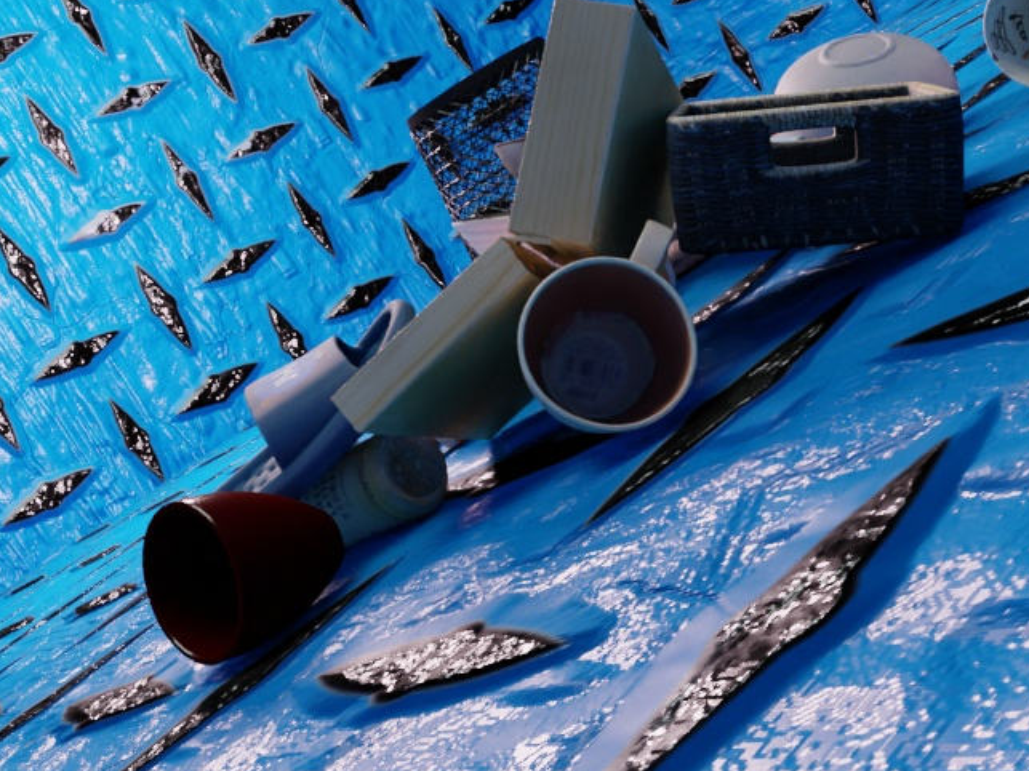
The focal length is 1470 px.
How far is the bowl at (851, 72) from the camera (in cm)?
107.2
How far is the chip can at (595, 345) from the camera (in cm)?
107.2
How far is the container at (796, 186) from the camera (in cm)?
79.9
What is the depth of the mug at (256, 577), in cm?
79.4
